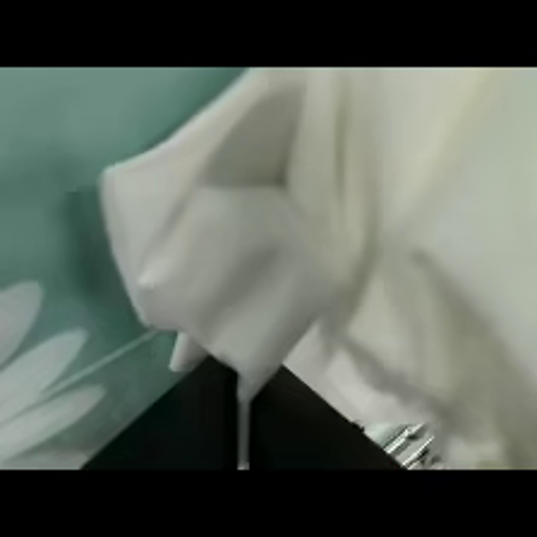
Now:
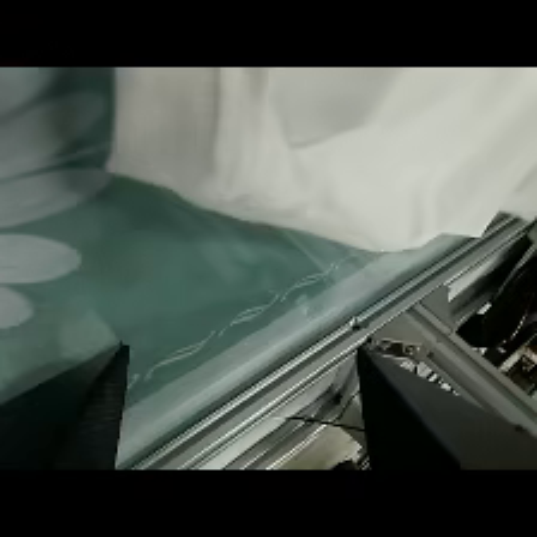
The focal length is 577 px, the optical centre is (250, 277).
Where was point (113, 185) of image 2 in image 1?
moved
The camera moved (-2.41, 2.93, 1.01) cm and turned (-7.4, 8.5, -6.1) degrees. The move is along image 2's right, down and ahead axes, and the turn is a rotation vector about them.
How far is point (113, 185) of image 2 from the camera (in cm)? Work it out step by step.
Same point in image 1: it moved, so can't triangulate
Estimated depth ≈ 15.5 cm
